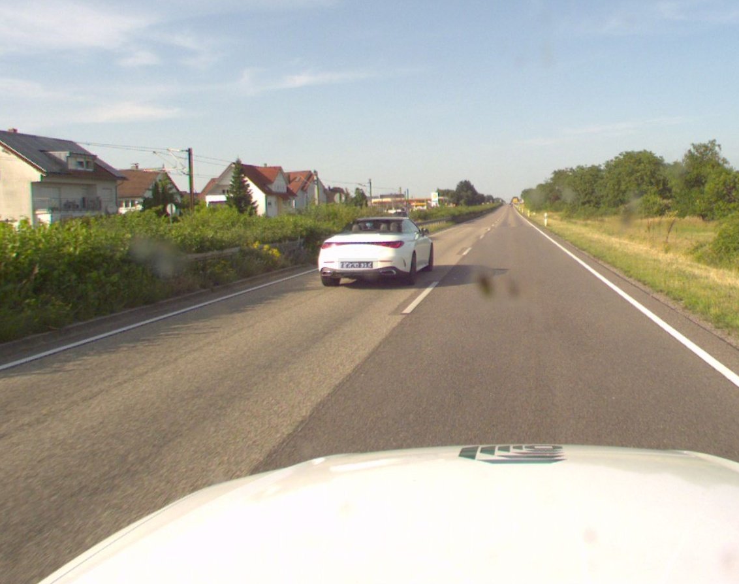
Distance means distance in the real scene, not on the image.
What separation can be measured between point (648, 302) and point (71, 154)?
2588 inches

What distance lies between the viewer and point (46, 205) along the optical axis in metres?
64.5

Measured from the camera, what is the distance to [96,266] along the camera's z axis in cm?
1036

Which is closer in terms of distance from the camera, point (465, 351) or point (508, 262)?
point (465, 351)

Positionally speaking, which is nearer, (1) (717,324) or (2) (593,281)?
(1) (717,324)

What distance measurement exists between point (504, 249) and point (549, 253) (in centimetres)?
289

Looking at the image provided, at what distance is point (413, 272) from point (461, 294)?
2.06 metres

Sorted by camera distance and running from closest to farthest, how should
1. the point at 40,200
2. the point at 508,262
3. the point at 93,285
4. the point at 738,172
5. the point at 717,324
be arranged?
the point at 717,324 < the point at 93,285 < the point at 508,262 < the point at 738,172 < the point at 40,200

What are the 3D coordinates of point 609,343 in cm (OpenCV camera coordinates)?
(265, 58, 668)

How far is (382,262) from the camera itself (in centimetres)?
1118

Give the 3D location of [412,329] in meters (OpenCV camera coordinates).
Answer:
(0.62, 0.46, 8.21)

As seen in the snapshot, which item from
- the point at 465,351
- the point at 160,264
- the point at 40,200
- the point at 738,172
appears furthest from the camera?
the point at 40,200

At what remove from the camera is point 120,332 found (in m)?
9.15

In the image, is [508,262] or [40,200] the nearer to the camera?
[508,262]

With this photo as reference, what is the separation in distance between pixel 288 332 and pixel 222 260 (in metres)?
5.22

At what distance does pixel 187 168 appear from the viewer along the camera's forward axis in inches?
1932

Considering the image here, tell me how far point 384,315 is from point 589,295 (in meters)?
3.70

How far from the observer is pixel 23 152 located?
6282cm

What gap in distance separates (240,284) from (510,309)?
21.3 ft

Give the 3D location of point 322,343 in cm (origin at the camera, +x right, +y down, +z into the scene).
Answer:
(-45, 56, 761)

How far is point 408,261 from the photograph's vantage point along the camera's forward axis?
12423mm

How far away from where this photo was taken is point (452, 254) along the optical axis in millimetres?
20968

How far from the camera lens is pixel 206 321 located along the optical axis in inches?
380
